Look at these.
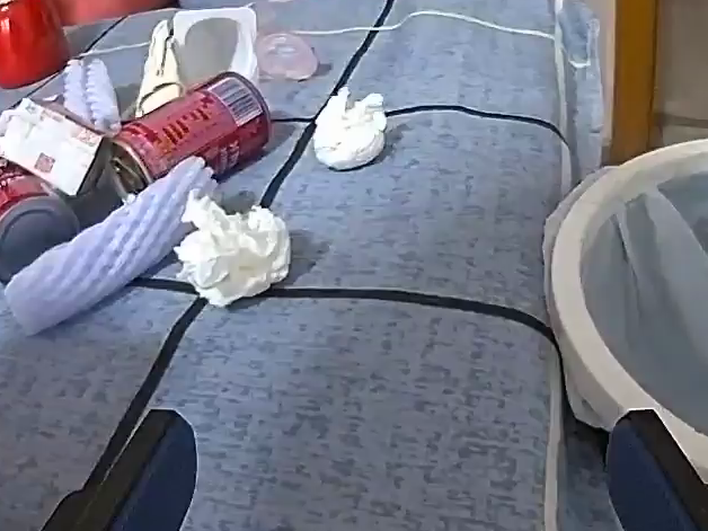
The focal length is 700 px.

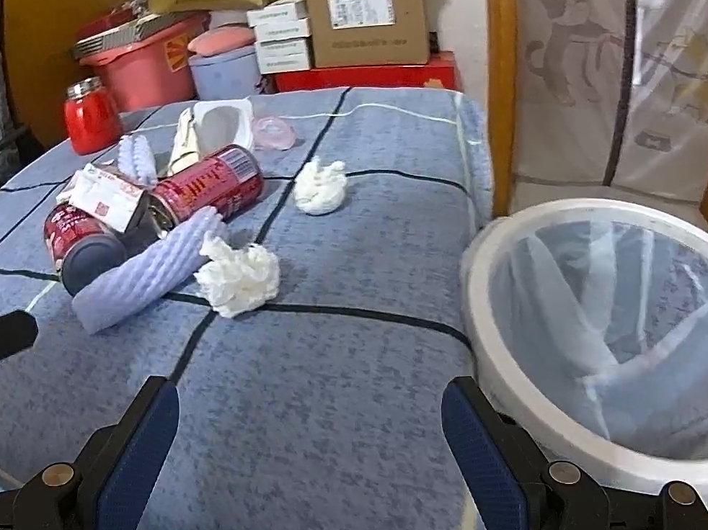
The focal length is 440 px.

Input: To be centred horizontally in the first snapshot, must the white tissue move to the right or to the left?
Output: right
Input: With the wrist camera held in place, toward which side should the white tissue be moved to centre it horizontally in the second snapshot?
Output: right
